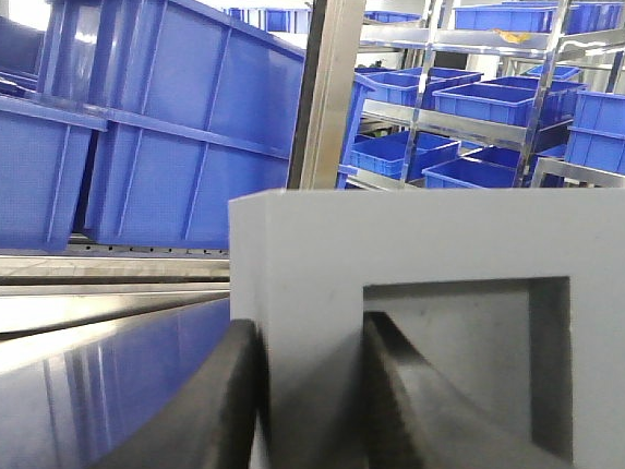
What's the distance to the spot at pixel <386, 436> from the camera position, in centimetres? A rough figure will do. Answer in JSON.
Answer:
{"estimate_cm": 10}
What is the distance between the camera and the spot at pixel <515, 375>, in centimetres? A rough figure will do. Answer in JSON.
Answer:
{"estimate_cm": 14}
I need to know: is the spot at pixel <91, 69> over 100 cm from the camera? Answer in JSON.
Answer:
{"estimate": false}
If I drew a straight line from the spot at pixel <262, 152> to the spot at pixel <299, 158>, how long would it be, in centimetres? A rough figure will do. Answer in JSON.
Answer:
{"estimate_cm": 7}
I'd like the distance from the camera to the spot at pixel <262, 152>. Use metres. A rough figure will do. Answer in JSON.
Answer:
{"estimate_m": 0.80}
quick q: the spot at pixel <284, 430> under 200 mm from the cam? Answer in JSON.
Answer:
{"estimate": true}
